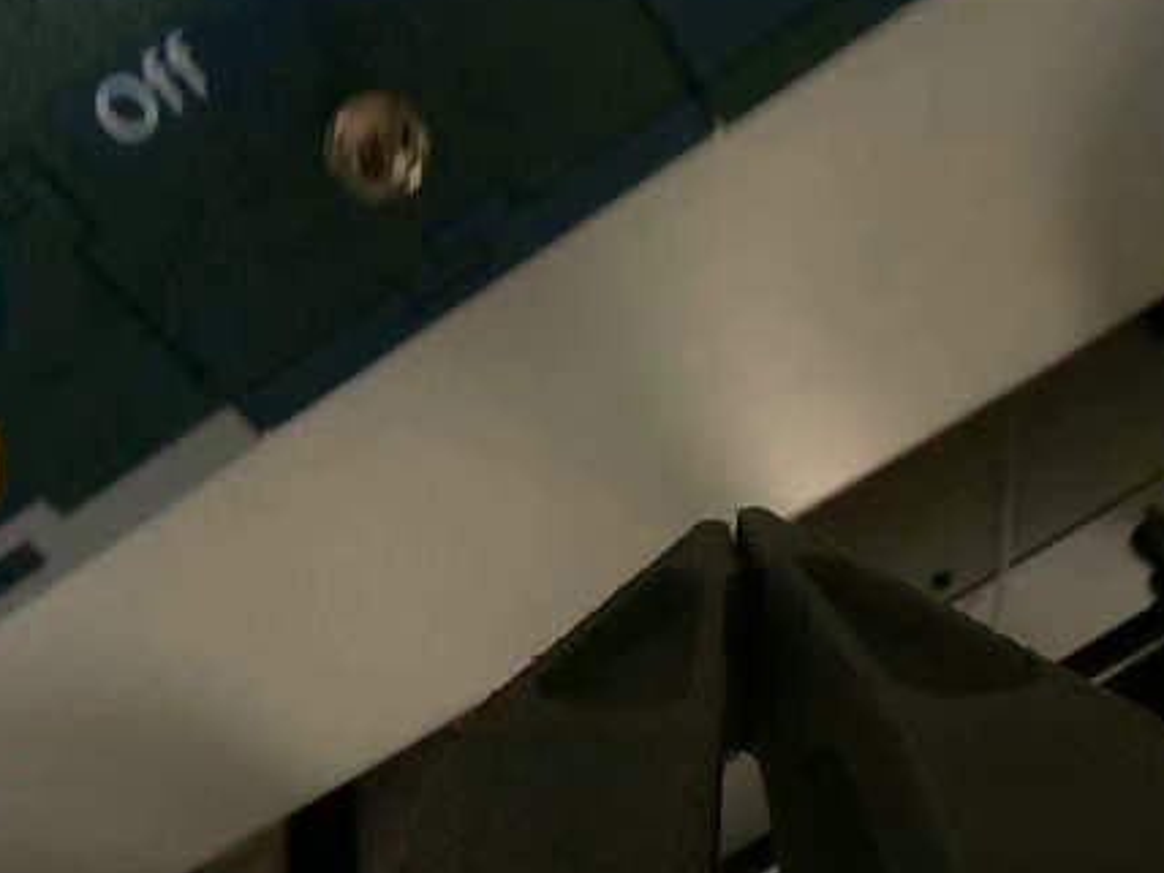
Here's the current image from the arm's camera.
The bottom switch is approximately 17 millimeters in width.
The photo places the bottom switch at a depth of 193 millimeters.
